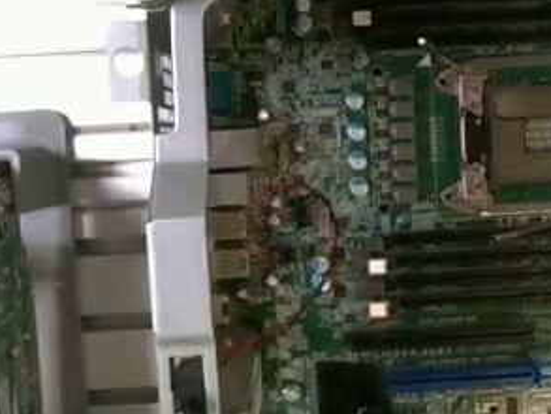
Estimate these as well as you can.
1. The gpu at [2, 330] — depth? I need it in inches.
That's 12.5 inches.
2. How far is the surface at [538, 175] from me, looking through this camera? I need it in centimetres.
It's roughly 35.4 centimetres from the lens.
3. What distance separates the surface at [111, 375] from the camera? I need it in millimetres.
Approximately 387 millimetres.
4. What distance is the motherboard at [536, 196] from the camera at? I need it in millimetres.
Approximately 355 millimetres.
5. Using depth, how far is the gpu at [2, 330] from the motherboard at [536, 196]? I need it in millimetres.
They're about 251 millimetres apart.
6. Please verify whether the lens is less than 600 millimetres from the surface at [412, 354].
Yes
